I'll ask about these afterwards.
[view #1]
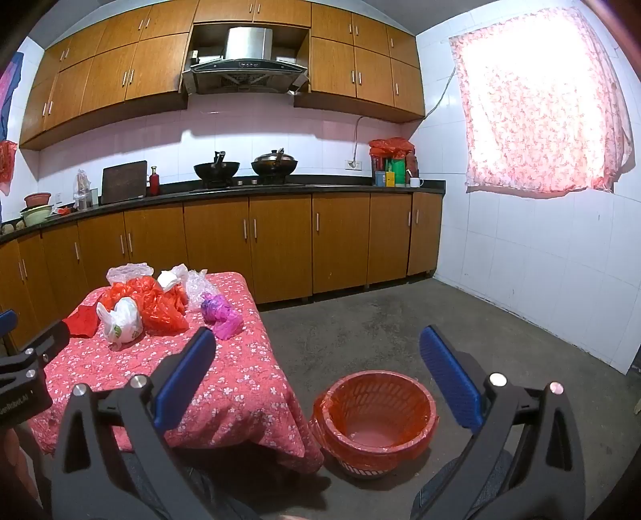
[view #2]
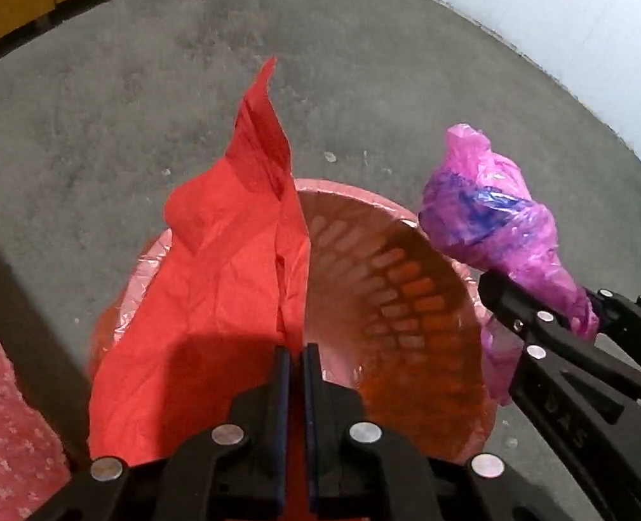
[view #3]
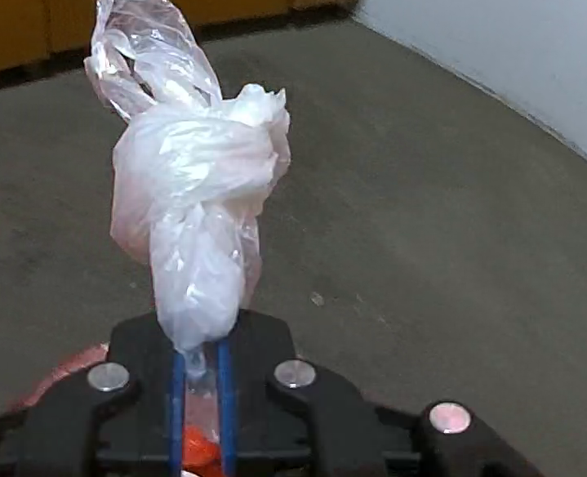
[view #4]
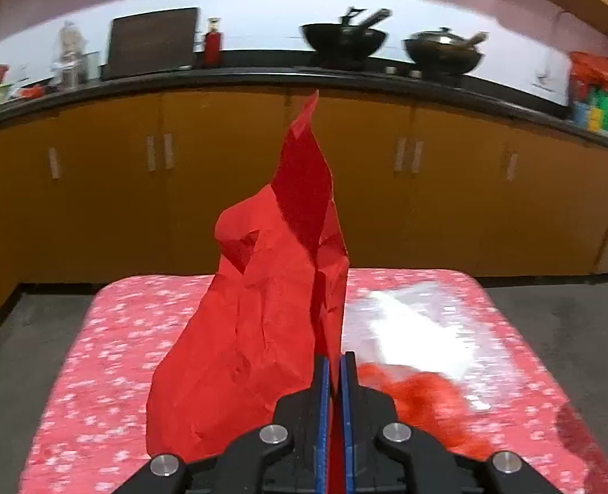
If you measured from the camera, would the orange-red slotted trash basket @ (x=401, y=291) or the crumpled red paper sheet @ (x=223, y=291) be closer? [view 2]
the crumpled red paper sheet
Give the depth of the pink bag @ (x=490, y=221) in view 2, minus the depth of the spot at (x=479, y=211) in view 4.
-1.00 metres
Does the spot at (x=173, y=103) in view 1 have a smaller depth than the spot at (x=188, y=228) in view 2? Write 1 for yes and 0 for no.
0
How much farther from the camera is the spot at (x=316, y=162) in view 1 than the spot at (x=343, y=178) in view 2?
1.26 metres
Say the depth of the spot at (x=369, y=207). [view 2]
0.32 metres
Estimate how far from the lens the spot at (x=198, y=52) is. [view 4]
1.30 metres
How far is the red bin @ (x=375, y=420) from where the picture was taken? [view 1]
0.62 metres
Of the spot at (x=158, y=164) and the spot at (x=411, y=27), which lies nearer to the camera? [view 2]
the spot at (x=158, y=164)
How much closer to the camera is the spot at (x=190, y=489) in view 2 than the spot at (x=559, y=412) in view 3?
0.64 metres
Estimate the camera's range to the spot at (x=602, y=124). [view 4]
1.29 metres
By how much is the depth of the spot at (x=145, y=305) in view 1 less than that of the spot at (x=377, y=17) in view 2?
0.64 metres
